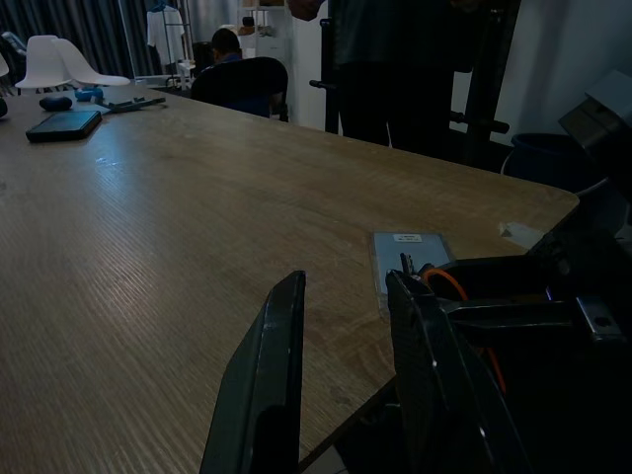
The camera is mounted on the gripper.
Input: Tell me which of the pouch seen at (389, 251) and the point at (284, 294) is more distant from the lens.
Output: The pouch seen at (389, 251) is the more distant one.
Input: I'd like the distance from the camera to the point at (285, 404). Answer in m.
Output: Roughly 0.065 m.
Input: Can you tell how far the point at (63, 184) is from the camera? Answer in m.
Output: Estimated at 0.446 m.
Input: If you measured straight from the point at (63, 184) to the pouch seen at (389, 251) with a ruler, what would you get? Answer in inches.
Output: They're about 14.6 in apart.
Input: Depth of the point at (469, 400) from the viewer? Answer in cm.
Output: The point at (469, 400) sits about 6.6 cm away.
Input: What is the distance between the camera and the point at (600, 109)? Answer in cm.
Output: I'd estimate 16.2 cm.
